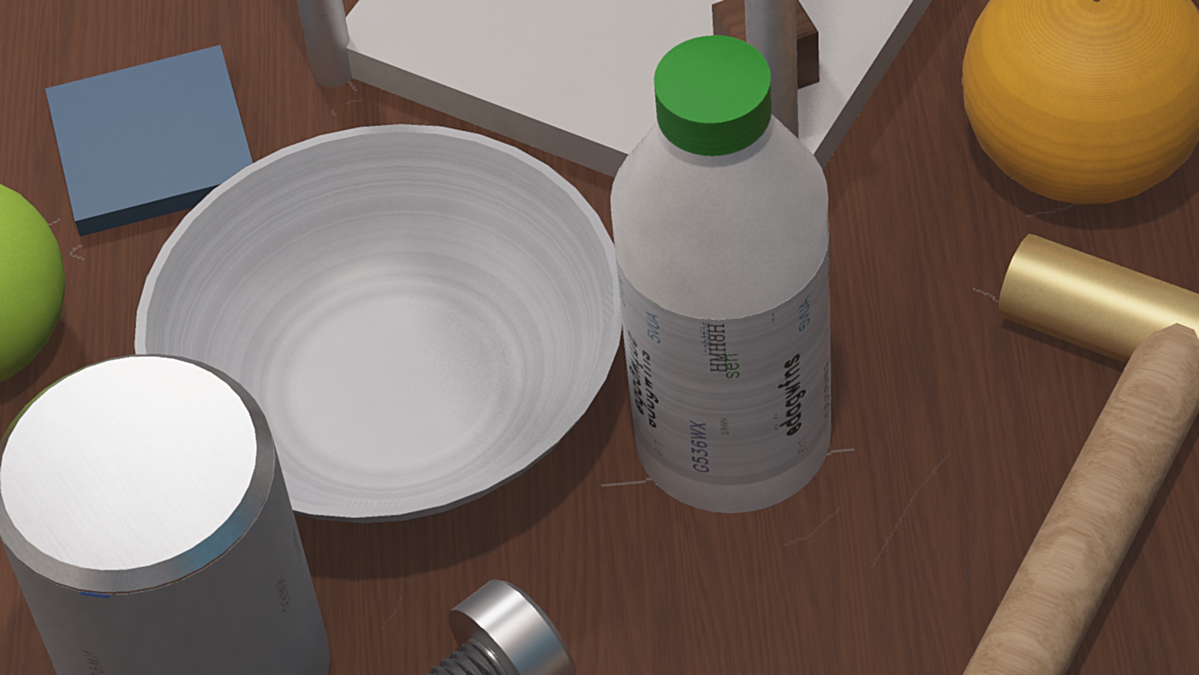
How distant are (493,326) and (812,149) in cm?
11.5

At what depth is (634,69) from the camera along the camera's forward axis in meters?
0.967

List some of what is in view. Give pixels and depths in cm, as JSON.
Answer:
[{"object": "bottle", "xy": [724, 286], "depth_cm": 79.4}]

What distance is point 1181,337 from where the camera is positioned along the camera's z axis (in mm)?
876

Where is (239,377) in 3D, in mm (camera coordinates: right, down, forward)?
(-109, 12, 911)

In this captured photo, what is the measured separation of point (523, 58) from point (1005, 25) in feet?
0.531

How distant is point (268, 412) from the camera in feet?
2.981

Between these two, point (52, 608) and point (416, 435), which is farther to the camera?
point (416, 435)

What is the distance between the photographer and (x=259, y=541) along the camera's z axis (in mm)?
771

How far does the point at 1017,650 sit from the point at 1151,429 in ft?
0.276

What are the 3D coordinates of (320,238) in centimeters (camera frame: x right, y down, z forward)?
(-8.6, -3.1, 93.4)

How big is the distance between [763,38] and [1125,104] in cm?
11.4

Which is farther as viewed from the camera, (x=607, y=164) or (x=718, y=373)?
(x=607, y=164)

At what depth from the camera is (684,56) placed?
77.7 cm

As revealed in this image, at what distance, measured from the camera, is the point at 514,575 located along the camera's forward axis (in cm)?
87.3

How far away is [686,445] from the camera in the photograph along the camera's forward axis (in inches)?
33.79

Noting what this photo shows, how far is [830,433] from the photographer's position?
893 millimetres

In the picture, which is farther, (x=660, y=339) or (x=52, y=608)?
(x=660, y=339)
